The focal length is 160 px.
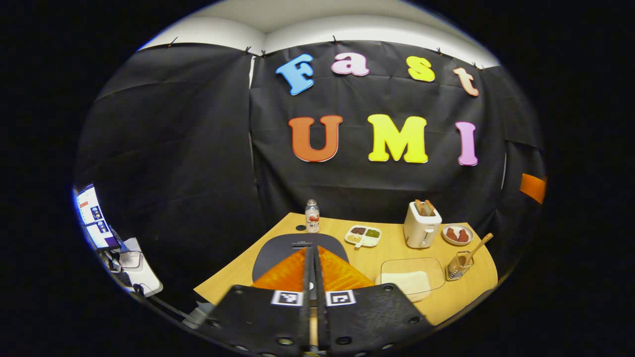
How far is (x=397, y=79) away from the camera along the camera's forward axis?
0.65 m

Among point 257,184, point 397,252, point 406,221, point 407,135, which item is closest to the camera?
point 397,252

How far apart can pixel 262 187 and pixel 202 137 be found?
0.56 meters

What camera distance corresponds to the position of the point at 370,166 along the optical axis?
82.1cm

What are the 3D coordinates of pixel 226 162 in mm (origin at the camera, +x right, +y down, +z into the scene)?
(-535, -115, 827)

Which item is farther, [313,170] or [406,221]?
[313,170]

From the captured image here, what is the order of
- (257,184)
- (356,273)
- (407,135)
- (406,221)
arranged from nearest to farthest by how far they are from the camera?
(356,273) < (406,221) < (407,135) < (257,184)

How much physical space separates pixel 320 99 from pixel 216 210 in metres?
0.96

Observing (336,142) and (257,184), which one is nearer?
(336,142)

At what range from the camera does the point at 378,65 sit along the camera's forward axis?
652mm

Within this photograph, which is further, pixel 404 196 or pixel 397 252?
pixel 404 196

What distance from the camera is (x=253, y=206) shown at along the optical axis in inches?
40.26

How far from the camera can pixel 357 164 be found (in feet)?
2.76

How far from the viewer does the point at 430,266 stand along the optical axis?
0.38 m

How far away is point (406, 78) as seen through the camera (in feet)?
2.05

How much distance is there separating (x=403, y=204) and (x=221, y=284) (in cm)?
95.7

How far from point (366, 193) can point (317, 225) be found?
35.4cm

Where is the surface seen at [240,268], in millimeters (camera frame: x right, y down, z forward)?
(-269, 360, 427)

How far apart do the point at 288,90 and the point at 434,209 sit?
1.10 meters

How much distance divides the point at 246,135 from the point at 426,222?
1.11 m

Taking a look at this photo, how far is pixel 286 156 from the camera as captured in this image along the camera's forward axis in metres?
0.94

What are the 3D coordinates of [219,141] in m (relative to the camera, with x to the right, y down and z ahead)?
(-0.563, -0.252, 0.765)

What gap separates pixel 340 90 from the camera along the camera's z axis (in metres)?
0.78
